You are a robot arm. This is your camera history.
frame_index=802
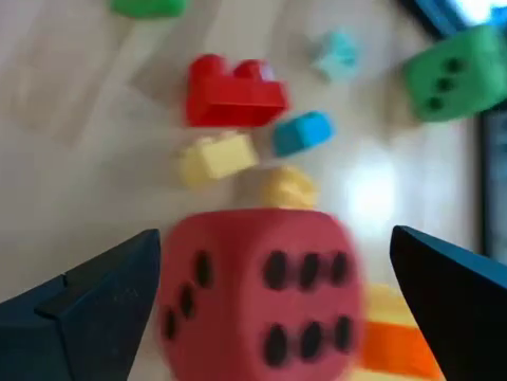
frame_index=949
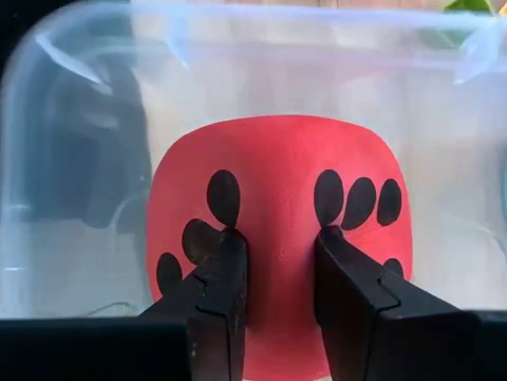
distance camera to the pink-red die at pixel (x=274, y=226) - 9 cm
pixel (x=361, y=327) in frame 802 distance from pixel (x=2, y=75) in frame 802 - 21 cm
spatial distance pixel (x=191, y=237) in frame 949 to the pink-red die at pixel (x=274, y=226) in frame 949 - 3 cm
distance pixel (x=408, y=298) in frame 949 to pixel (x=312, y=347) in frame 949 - 4 cm
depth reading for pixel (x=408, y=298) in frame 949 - 6 cm
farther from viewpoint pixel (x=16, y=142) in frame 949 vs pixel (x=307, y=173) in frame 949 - pixel (x=16, y=142) in frame 949
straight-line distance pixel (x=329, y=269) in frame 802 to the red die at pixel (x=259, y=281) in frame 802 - 4 cm
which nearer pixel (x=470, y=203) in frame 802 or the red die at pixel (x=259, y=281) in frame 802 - the red die at pixel (x=259, y=281) in frame 802
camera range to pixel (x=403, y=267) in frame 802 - 10 cm
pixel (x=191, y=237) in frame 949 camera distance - 11 cm
